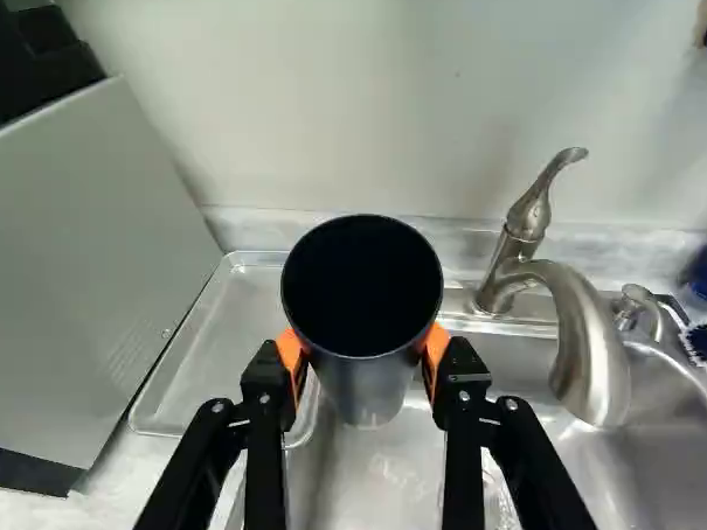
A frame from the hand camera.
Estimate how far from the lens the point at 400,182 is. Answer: 44.4cm
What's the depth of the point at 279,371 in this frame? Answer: 12.9cm
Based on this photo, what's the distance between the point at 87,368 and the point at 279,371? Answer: 31.0cm
